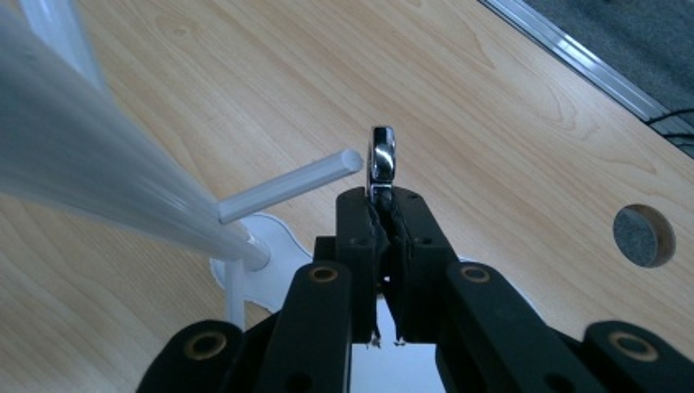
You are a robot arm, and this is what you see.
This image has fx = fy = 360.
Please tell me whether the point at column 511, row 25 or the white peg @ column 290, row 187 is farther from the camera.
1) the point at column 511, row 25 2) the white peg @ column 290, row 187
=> 1) the point at column 511, row 25
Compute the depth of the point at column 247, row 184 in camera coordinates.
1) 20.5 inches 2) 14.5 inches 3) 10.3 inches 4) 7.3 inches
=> 3) 10.3 inches
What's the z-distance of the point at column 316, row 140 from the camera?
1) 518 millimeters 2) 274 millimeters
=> 2) 274 millimeters
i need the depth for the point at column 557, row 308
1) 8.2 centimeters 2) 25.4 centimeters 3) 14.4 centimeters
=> 2) 25.4 centimeters
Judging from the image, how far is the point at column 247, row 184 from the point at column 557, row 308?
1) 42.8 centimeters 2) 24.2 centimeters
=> 2) 24.2 centimeters
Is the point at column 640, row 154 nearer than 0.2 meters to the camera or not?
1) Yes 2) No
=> 2) No
